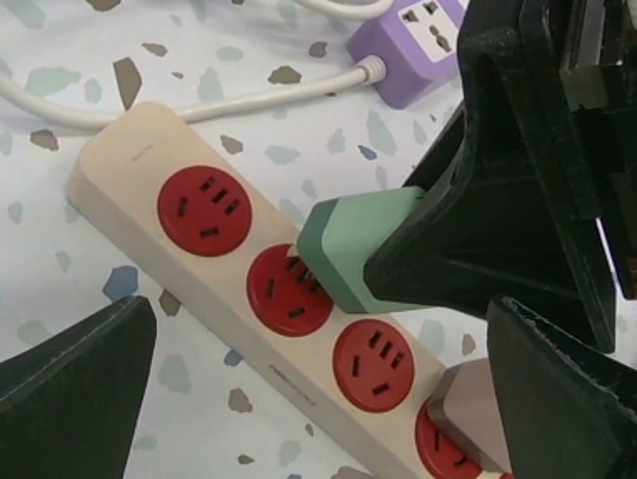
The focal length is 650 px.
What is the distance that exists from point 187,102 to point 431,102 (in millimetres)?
142

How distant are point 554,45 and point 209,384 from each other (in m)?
0.194

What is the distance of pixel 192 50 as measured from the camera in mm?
305

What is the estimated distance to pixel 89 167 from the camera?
23.6 centimetres

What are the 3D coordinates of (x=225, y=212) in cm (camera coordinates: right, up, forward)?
(-3.5, 1.1, 25.3)

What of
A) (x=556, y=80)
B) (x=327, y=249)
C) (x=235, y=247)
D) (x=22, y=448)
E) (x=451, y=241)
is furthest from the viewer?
(x=235, y=247)

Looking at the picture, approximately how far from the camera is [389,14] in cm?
32.8

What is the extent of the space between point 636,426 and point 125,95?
0.254m

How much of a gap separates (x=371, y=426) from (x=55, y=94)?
0.184 metres

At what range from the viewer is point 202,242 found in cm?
24.3

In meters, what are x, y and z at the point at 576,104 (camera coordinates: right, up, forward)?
(0.045, 0.024, 0.110)

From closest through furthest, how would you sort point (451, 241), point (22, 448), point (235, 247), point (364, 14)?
1. point (22, 448)
2. point (451, 241)
3. point (235, 247)
4. point (364, 14)

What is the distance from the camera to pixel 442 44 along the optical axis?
343 mm

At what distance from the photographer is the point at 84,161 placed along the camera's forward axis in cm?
23.6

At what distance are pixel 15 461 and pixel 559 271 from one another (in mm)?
130

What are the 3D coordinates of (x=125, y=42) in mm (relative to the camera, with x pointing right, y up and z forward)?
(-86, 88, 291)

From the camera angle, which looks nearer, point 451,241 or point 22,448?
point 22,448

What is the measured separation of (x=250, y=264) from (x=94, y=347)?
0.136 m

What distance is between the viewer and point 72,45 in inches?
11.00

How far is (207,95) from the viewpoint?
11.86 inches

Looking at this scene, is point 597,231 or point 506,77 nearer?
point 506,77

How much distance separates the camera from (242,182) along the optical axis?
0.261 metres
